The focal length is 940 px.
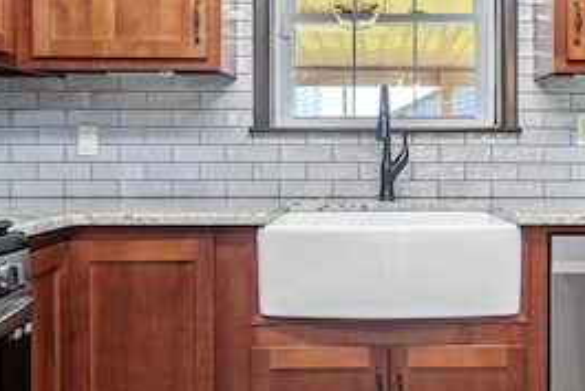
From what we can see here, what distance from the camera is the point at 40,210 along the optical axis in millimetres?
2871

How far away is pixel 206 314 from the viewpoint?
2678 millimetres

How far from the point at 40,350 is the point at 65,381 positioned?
19 centimetres

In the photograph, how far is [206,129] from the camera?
326cm

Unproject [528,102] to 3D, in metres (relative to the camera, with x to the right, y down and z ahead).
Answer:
(0.82, -0.32, 3.19)

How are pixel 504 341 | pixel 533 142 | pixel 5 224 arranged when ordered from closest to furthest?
1. pixel 5 224
2. pixel 504 341
3. pixel 533 142

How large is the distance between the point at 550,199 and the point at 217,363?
129cm

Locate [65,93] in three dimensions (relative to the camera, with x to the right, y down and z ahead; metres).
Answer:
(-0.77, -0.35, 3.29)

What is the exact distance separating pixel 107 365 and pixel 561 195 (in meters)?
1.60

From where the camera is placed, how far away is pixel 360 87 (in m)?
3.31

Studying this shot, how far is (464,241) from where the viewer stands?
8.32 feet

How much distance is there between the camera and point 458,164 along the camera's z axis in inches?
126

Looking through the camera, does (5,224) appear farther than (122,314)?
No

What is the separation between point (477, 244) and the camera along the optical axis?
2.54 metres

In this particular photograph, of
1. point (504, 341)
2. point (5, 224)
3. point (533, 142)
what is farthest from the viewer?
point (533, 142)

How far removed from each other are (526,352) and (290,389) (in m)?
0.67

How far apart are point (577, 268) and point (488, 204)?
0.59m

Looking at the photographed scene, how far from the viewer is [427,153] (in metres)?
3.22

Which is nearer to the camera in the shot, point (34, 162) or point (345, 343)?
point (345, 343)

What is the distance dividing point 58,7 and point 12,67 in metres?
0.23

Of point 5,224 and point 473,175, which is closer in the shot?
point 5,224

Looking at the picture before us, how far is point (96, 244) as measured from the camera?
2.68 m

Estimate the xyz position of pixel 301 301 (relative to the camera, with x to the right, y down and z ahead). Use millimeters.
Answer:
(28, 290, 2600)
